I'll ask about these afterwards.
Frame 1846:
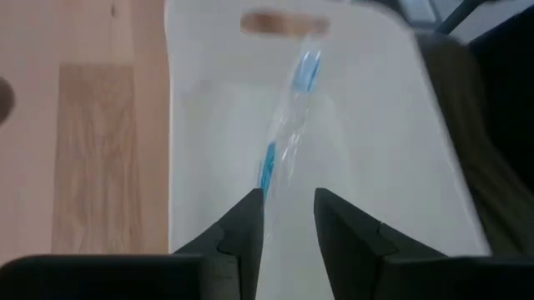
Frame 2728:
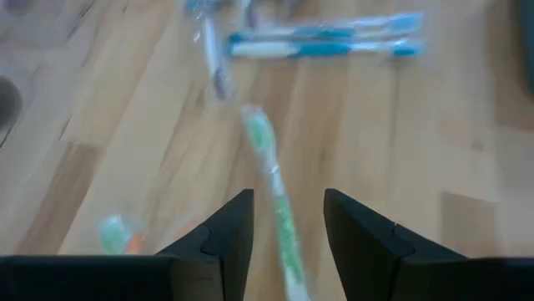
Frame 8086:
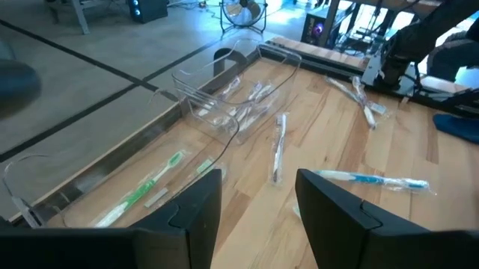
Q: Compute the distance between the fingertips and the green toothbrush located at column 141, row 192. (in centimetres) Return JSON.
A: {"answer_cm": 31.5}
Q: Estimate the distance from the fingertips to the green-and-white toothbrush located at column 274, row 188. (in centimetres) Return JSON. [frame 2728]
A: {"answer_cm": 9.8}
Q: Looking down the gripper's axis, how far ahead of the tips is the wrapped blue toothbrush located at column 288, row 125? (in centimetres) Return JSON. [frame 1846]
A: {"answer_cm": 11.8}
